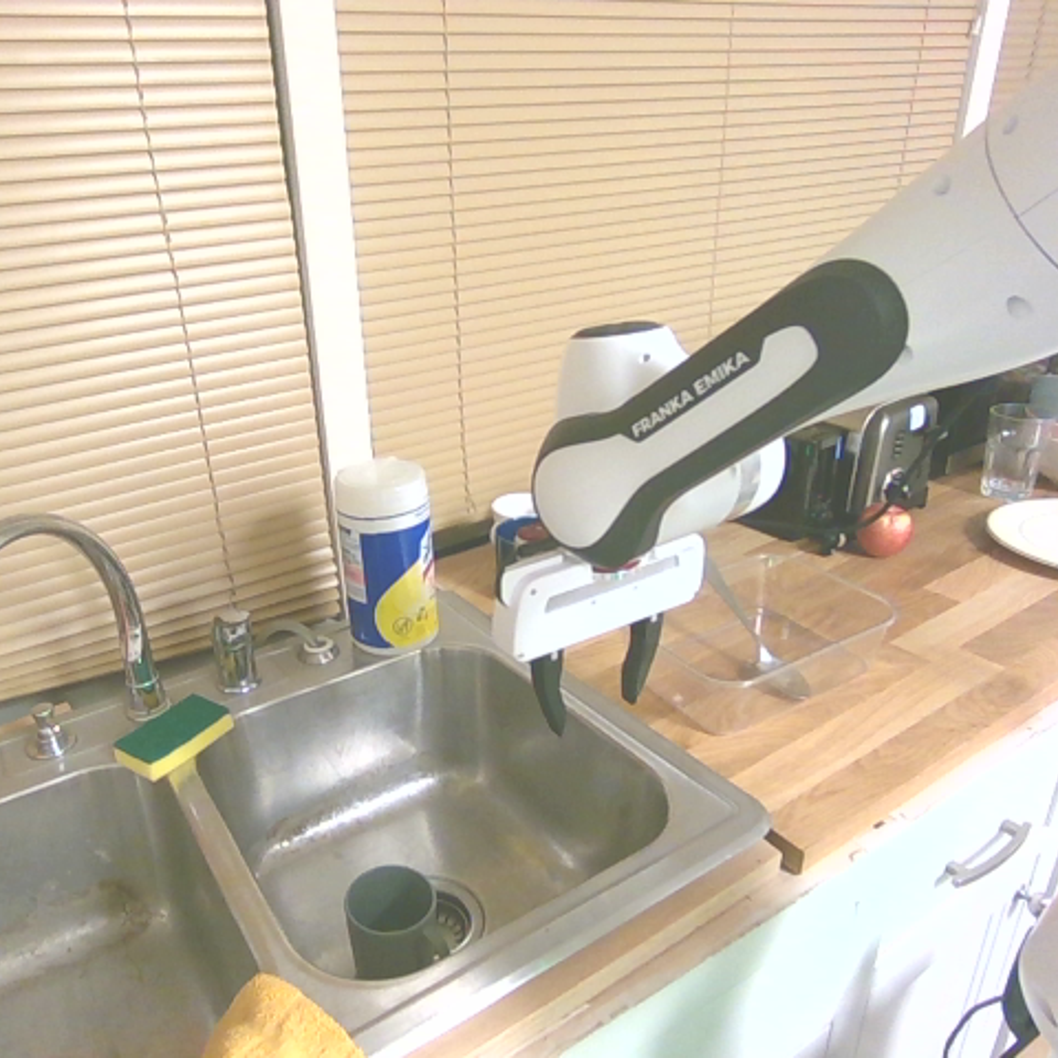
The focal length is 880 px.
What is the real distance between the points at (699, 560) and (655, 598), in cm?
5.0
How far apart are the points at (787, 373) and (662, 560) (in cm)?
32.7
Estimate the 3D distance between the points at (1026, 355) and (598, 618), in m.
0.378
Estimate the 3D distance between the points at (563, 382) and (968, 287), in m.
0.302
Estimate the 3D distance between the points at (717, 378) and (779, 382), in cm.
3.3
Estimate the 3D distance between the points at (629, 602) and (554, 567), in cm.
9.1
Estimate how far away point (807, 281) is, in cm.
42.6
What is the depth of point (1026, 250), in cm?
37.1
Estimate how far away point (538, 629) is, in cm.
70.2
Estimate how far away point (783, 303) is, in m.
0.432
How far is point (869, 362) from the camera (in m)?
0.411
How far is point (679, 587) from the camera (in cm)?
76.2
